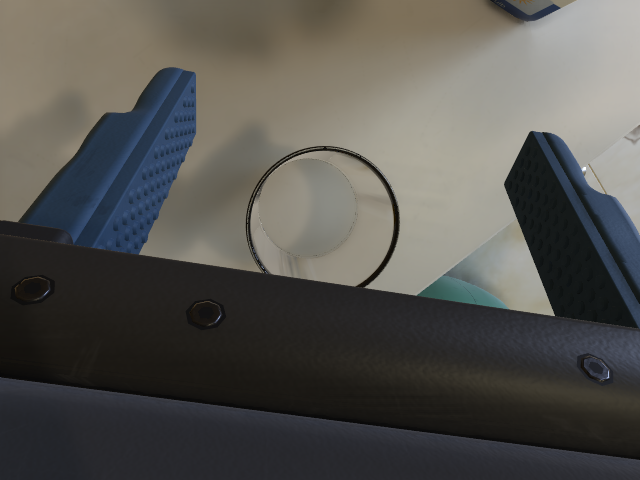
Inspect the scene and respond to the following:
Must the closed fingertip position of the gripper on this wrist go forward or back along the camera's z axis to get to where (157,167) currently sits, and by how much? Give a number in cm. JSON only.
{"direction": "back", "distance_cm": 3.5}

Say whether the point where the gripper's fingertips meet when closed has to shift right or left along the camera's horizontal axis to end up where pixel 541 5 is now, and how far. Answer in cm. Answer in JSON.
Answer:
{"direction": "right", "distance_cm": 12.6}

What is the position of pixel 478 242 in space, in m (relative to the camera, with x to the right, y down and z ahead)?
(0.116, 0.002, 0.364)

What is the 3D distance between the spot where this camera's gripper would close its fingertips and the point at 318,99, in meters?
0.193

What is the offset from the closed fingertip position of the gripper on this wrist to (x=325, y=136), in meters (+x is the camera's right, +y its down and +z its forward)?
(-0.008, -0.038, 0.188)

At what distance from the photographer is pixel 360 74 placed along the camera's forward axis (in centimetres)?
33.2

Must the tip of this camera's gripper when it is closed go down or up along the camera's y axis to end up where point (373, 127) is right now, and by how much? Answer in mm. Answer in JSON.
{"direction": "up", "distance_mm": 44}

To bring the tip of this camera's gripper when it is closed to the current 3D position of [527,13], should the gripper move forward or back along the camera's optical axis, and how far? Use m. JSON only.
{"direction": "forward", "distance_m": 0.176}

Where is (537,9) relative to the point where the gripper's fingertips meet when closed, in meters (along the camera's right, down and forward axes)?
(0.126, -0.114, 0.166)

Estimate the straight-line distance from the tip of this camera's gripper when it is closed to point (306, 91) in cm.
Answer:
19.4

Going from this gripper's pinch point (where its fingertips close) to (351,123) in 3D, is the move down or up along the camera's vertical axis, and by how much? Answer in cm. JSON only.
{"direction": "up", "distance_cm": 4.7}

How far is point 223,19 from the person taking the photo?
315mm

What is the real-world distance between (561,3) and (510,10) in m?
0.041

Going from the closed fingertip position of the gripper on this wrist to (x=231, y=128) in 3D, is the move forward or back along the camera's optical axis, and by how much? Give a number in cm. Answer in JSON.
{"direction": "forward", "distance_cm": 17.9}

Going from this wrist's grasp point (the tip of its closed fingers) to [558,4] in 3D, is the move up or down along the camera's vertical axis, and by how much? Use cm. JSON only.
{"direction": "up", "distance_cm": 10.9}

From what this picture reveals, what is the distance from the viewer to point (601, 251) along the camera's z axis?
10.6 centimetres

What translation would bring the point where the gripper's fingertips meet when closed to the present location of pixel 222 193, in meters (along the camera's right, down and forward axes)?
(-0.078, 0.001, 0.185)

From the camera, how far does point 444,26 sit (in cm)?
33.4
